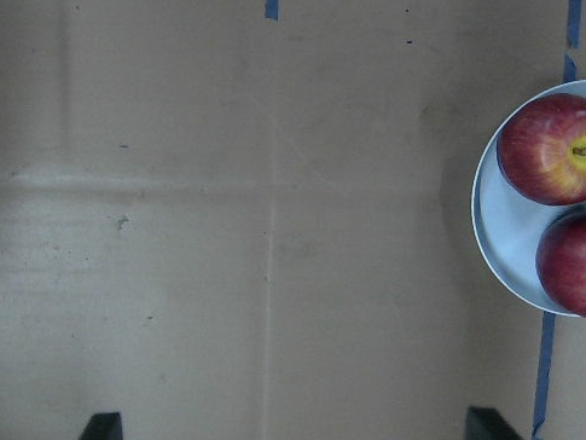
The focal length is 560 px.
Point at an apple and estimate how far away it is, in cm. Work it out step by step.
Pixel: (562, 145)
Edge pixels: (534, 199), (585, 98)
Apparent size = √((585 - 534)² + (199 - 98)²) = 113 px
Real size ≈ 7.7 cm
Distance = focal length × real size / apparent size = 560 × 7.7 / 113 = 38.2 cm
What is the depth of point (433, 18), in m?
0.436
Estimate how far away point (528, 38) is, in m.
0.438
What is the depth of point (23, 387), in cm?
46.8
